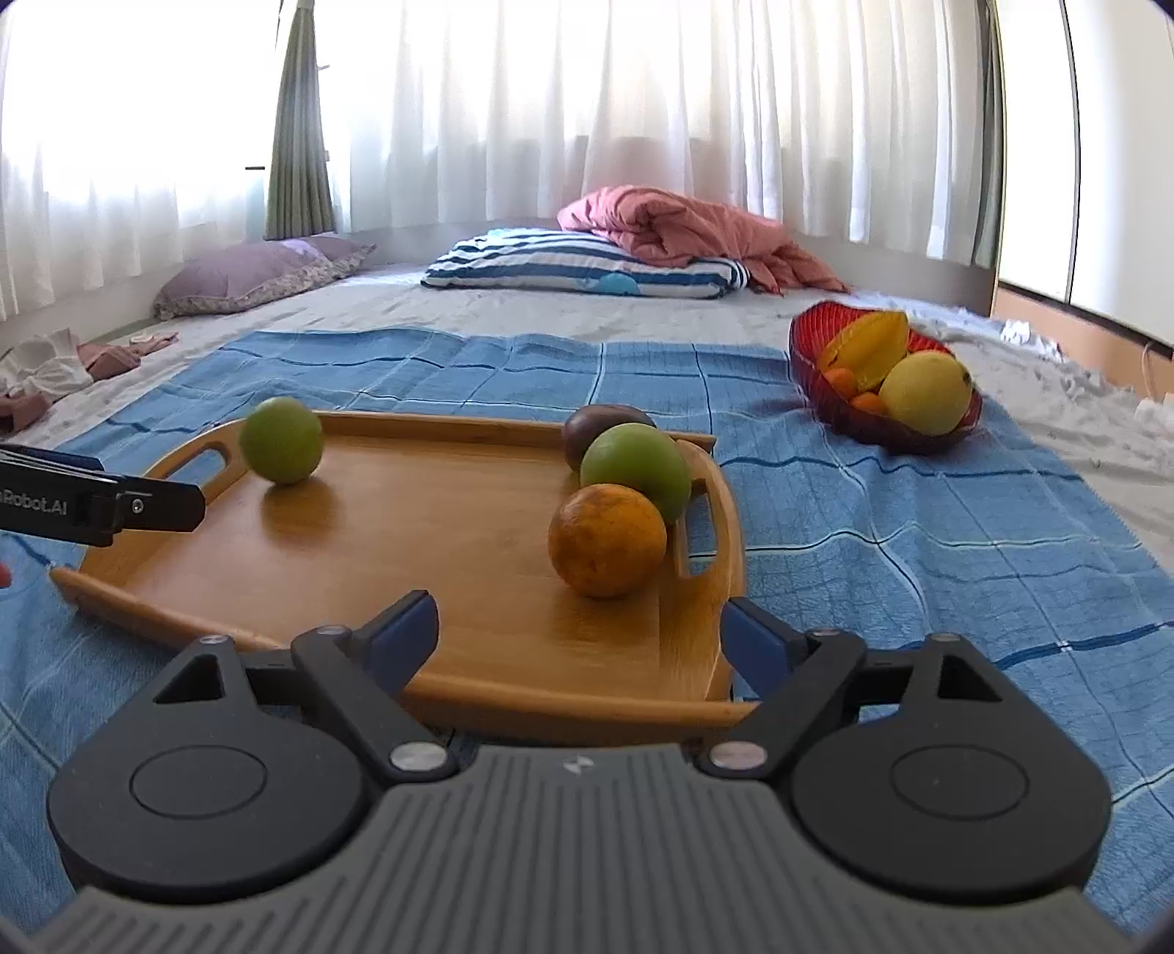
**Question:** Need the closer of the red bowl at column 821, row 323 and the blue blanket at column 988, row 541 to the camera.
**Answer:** the blue blanket

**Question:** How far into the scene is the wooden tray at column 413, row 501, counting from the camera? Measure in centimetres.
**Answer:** approximately 33 centimetres

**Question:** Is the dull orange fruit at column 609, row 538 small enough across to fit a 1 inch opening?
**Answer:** no

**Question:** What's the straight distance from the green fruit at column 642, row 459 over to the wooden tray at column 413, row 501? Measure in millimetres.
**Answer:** approximately 148 millimetres

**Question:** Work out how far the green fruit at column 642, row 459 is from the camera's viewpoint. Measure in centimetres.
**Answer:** approximately 28 centimetres

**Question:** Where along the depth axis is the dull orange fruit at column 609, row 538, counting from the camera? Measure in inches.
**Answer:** approximately 9 inches

